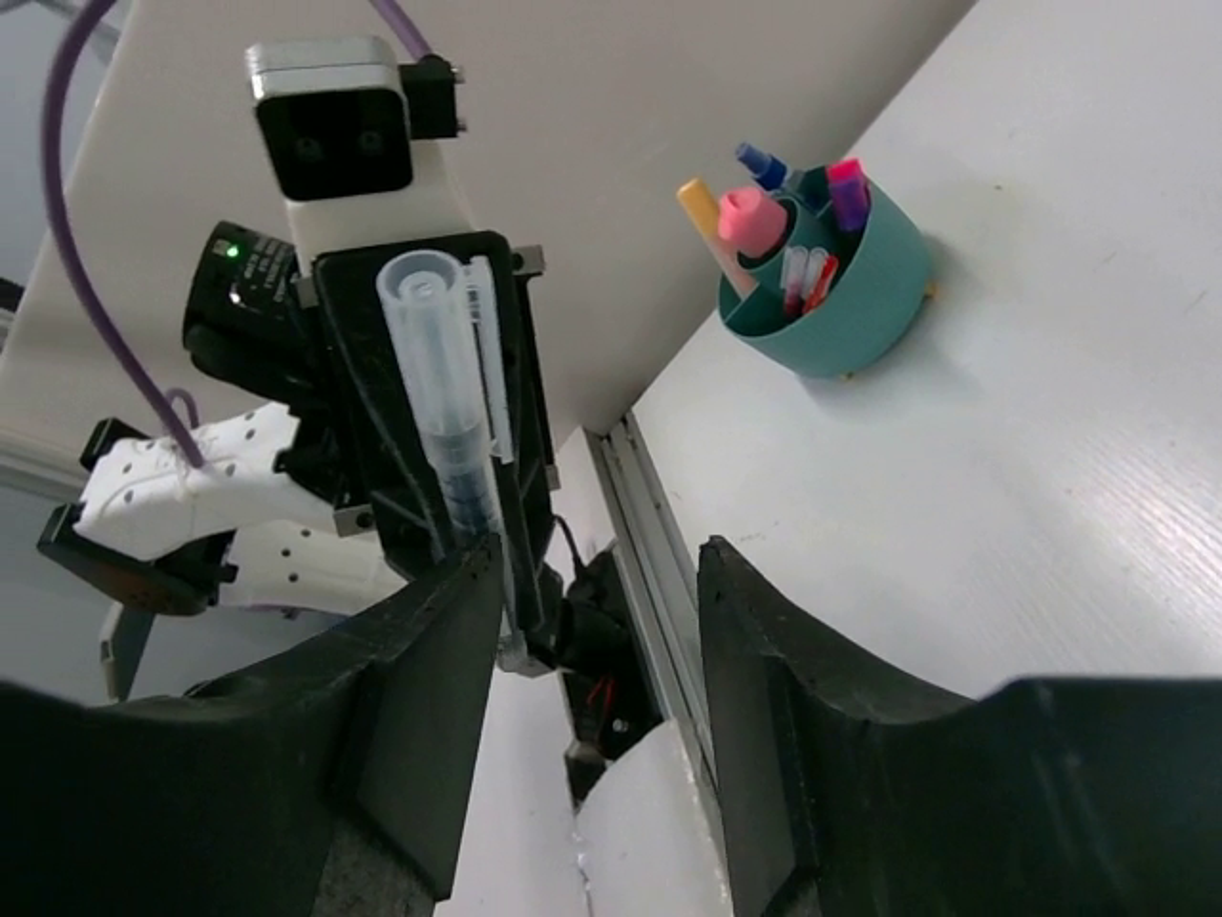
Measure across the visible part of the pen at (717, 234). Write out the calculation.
Real size ~ 9.7 cm
Edge pixels: (686, 184), (753, 291)
Size in pixels = sqrt((753 - 686)**2 + (291 - 184)**2) = 126 px
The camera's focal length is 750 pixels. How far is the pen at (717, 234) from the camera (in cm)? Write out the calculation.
Distance = focal length * real size / size in pixels = 750 * 9.7 / 126 = 57.7 cm
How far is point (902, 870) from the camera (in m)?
0.05
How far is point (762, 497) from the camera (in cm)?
62.3
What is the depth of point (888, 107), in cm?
68.9
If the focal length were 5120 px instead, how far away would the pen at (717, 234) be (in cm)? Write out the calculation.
Distance = focal length * real size / size in pixels = 5120 * 9.7 / 126 = 394.2 cm
